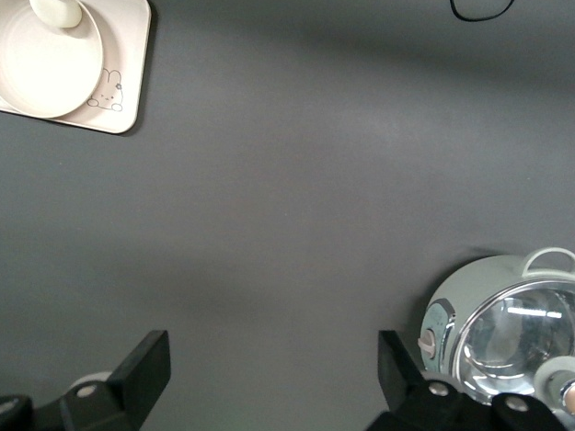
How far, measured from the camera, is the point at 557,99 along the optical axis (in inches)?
20.58

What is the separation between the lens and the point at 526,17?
513mm

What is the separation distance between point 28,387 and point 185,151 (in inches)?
20.51

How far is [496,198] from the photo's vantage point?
546mm

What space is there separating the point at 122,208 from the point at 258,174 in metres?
0.236

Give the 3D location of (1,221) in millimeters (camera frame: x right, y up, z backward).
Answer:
(-492, -10, -610)

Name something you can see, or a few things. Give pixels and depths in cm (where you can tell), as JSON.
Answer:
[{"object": "glass-lidded pot", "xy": [508, 332]}, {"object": "bun", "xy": [55, 9], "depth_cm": 52.3}]

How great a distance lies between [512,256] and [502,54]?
299 mm

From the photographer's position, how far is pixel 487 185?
54.4 cm

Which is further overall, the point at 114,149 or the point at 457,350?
the point at 114,149

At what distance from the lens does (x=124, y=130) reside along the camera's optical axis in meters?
0.574

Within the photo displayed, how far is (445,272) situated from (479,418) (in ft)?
1.673

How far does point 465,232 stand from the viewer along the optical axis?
0.556 meters

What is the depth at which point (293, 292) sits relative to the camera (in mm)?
588

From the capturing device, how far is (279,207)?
57.3 cm

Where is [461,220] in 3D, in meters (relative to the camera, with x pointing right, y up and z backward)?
(0.273, -0.007, -0.554)

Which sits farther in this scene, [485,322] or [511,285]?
[485,322]

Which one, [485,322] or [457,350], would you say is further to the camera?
[485,322]
